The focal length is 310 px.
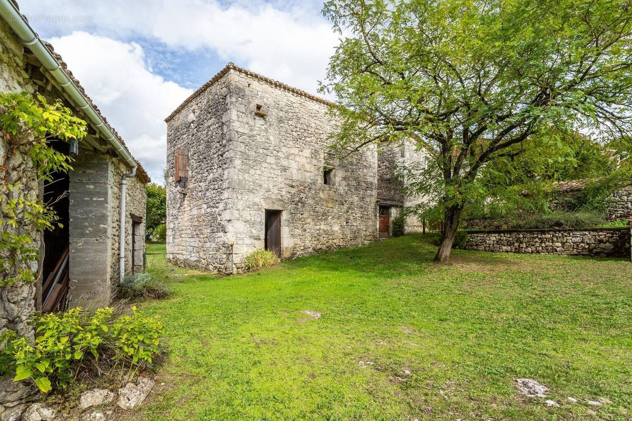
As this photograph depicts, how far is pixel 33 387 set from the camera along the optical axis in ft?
7.83

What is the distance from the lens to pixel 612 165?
25.8 ft

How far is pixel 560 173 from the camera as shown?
316 inches

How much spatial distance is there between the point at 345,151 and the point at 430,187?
4.46 metres

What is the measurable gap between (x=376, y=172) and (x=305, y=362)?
11569 millimetres

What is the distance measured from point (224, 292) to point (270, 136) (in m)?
5.62

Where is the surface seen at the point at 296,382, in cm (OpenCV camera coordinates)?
(-18, 161, 285)

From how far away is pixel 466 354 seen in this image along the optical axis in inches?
135

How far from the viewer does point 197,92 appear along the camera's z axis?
35.7ft

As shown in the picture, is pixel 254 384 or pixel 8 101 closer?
pixel 8 101

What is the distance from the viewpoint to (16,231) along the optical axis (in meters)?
2.52

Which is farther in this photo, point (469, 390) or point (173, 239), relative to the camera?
point (173, 239)

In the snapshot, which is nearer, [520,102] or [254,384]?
[254,384]

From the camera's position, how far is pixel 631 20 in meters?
5.79

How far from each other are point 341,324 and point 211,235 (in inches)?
259

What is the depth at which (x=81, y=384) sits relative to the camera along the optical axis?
99.9 inches

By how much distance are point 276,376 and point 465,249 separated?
1014 cm

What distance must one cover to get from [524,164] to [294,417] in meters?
8.79

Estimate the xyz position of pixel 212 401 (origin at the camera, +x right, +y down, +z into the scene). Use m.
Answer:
(-0.87, 1.61, 2.56)

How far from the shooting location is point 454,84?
781cm

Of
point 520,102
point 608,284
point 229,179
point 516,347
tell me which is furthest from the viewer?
point 229,179

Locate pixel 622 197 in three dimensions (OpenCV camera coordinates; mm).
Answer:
(10535, -444, 10492)

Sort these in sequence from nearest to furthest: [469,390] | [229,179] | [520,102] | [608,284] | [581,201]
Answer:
1. [469,390]
2. [608,284]
3. [520,102]
4. [229,179]
5. [581,201]
